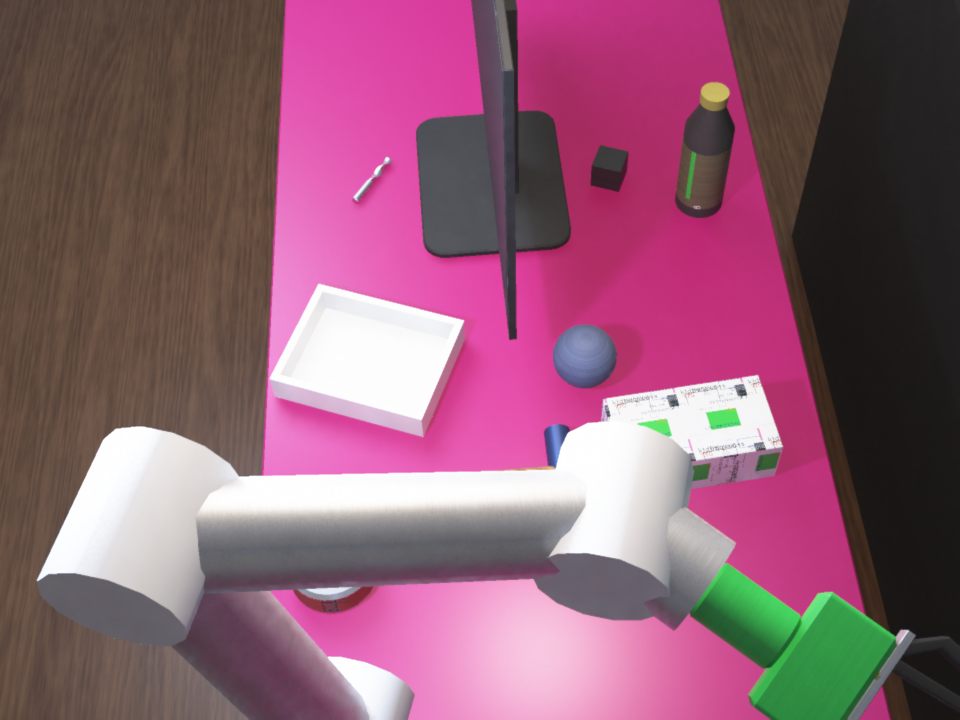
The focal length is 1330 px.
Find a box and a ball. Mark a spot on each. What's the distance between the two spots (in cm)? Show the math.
Box: pixel (710, 427), depth ≈ 130.3 cm
Ball: pixel (584, 356), depth ≈ 135.3 cm
Difference across the image ≈ 13.8 cm
Depth difference = 135.3 - 130.3 = 5.0 cm
Distance = √(difference across the image² + depth difference²) = √(13.8² + 5.0²) = 14.7 cm
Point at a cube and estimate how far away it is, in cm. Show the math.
Location: (609, 168)
Edges: (604, 188), (613, 148)
Span in pixels = √((613 - 604)² + (188 - 148)²) = 41 px
Physical span ≈ 4.7 cm
Depth = focal length × physical span / span in pixels = 1330 × 4.7 / 41 = 152.5 cm
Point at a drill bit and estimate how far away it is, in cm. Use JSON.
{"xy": [370, 182], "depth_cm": 157.1}
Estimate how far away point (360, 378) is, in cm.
141.5
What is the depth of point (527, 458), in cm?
135.5
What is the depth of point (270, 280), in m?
2.384
